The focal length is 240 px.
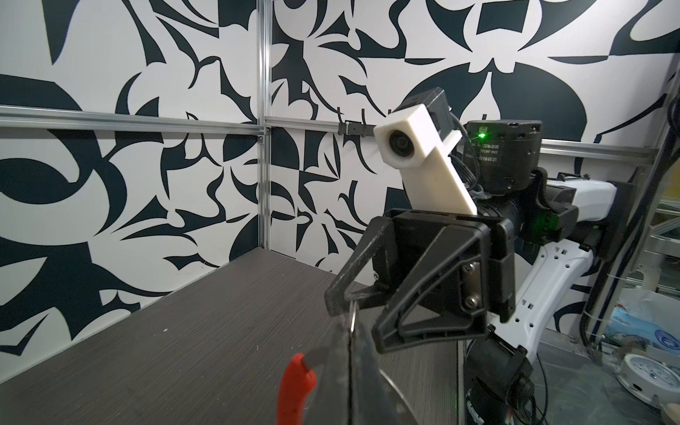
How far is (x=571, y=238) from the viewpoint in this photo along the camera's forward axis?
15.30 inches

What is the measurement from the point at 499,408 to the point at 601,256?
278mm

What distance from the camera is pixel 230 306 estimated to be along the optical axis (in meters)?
0.610

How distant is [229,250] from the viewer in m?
0.829

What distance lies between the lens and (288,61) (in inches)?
30.80

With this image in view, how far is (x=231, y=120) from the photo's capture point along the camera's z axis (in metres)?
0.749

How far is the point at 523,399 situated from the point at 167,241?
81.7 centimetres

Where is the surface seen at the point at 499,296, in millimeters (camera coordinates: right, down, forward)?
(95, 55, 150)

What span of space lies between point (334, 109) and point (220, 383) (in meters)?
0.689

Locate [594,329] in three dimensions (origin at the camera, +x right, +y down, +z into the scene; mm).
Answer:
(588, 285, 570)

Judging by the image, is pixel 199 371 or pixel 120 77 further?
pixel 120 77

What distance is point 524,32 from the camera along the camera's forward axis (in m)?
0.538

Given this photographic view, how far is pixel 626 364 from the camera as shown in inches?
19.48

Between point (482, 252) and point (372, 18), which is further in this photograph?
point (372, 18)

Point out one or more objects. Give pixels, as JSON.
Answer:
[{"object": "keyring", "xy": [317, 355]}, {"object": "red strip", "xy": [294, 386]}]

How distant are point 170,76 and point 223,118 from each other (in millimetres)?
162

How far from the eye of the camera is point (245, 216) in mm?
879

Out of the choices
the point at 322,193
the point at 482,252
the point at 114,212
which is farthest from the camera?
the point at 322,193
